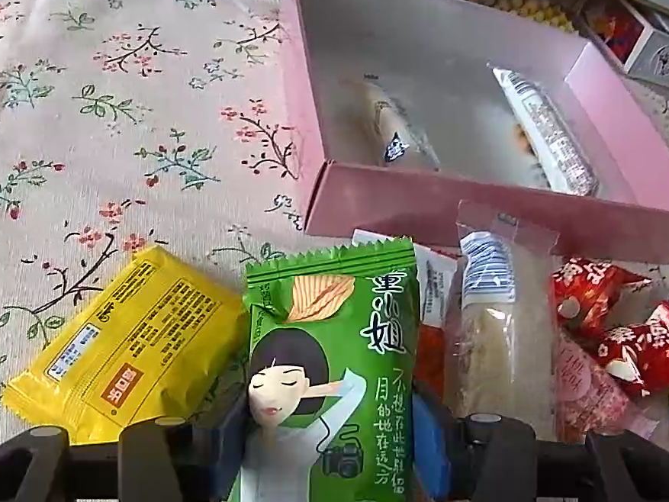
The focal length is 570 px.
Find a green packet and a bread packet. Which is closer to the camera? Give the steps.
Green packet: pixel (324, 480), depth ≈ 12.6 cm
Bread packet: pixel (155, 339), depth ≈ 18.6 cm
Comparison: 12.6 < 18.6
Closer: green packet
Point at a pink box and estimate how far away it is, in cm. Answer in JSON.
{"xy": [435, 49], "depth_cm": 39.7}
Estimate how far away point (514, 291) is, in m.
0.208
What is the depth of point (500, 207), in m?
0.255
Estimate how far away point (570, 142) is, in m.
0.314
